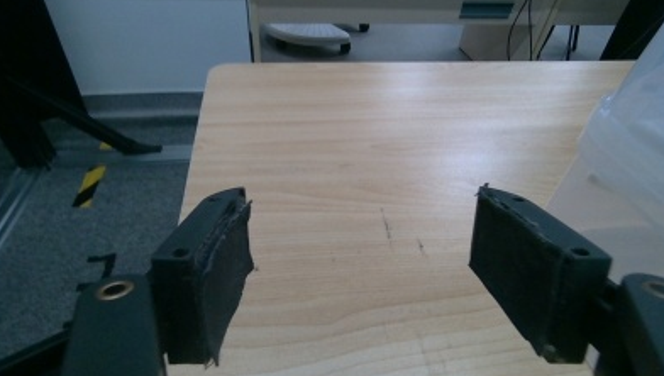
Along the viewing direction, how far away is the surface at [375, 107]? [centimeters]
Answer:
39.7cm
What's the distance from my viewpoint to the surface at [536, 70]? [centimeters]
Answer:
50.4cm
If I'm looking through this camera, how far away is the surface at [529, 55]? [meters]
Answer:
1.609m
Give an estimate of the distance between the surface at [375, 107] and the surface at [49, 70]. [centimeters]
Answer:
113.3cm
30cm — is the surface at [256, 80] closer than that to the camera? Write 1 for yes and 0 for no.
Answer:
0
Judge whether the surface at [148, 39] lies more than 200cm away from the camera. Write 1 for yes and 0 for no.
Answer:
0
